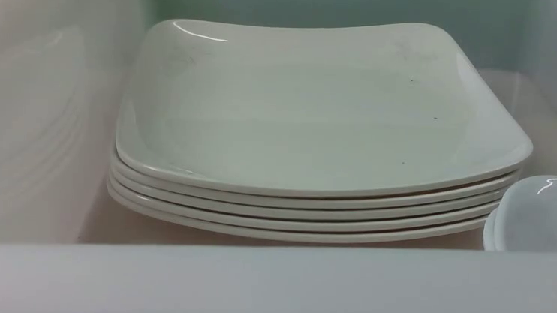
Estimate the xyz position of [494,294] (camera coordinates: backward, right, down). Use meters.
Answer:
(-0.142, 0.047, 0.030)

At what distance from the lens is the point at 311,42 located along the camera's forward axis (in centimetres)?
54.0

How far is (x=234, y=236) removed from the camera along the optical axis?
360 millimetres

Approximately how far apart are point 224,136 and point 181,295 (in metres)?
0.274

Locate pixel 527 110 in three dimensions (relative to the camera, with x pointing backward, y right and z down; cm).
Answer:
(-54.6, 20.3, -3.8)

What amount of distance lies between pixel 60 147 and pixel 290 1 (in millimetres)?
291

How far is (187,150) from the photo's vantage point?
403mm

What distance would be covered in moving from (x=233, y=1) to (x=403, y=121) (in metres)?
0.235

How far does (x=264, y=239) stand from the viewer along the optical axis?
363 mm

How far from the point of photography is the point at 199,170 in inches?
14.77

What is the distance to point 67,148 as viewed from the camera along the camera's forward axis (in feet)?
1.273

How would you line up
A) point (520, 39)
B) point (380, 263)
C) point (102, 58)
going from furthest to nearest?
point (520, 39), point (102, 58), point (380, 263)

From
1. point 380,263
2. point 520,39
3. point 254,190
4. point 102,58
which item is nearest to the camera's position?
point 380,263

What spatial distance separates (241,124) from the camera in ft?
1.432

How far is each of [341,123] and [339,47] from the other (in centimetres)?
11.7

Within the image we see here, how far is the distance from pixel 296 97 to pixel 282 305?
333mm

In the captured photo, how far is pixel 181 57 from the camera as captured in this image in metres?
0.505

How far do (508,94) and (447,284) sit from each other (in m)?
0.468

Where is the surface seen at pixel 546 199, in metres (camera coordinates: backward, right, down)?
(-0.295, 0.120, 0.019)

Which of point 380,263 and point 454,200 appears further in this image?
point 454,200

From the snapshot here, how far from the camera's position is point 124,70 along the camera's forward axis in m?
0.507

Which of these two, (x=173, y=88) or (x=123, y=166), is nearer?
(x=123, y=166)

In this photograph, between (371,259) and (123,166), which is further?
(123,166)
